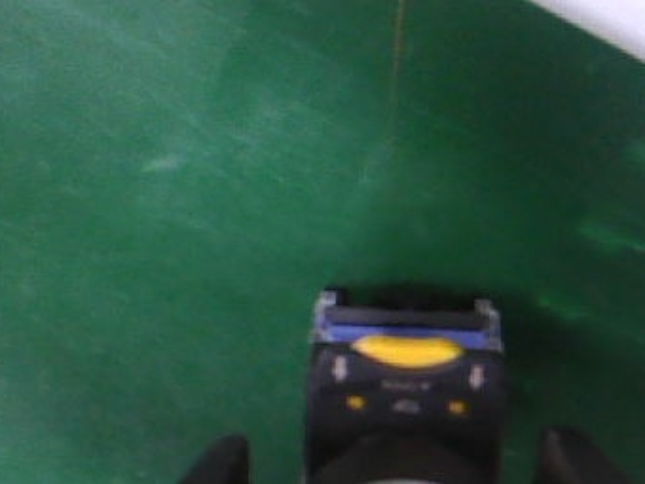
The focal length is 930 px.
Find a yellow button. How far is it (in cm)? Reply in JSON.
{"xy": [391, 350], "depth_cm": 11.9}
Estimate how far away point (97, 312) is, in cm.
16.1
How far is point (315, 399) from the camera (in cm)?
11.8
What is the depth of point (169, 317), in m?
0.161
